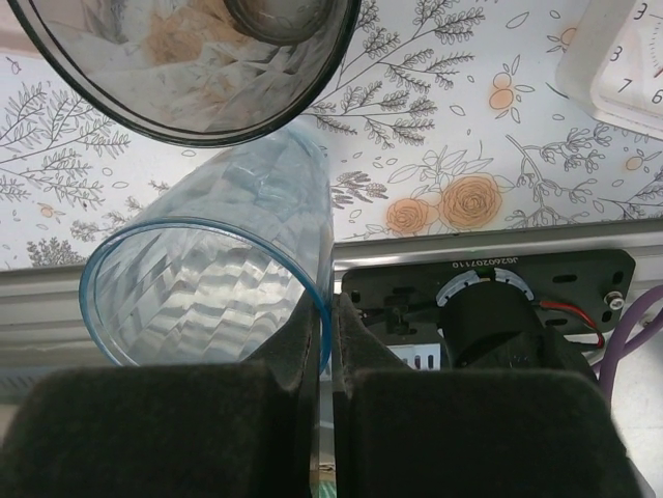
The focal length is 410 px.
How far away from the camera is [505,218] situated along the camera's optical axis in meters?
0.268

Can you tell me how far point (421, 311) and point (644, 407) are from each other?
0.245 metres

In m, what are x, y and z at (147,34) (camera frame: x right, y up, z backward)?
(-0.102, 0.116, -0.221)

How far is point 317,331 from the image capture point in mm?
104

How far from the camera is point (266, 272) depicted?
18.1 centimetres

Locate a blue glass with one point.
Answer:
(208, 280)

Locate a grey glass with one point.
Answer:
(177, 62)

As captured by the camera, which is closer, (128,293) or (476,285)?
(128,293)

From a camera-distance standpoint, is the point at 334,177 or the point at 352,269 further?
the point at 352,269

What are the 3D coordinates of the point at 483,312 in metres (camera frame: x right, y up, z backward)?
(0.093, -0.041, -0.254)

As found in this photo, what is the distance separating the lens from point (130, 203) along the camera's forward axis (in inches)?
10.99

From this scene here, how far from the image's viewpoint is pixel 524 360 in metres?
0.185

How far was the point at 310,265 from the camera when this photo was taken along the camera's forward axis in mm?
127

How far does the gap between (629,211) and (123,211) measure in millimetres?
338

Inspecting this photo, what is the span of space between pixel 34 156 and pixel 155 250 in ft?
0.576

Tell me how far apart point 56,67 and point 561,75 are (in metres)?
0.228

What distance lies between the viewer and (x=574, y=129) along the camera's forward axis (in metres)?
0.235

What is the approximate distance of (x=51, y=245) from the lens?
30.2 cm

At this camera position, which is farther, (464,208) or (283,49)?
(464,208)
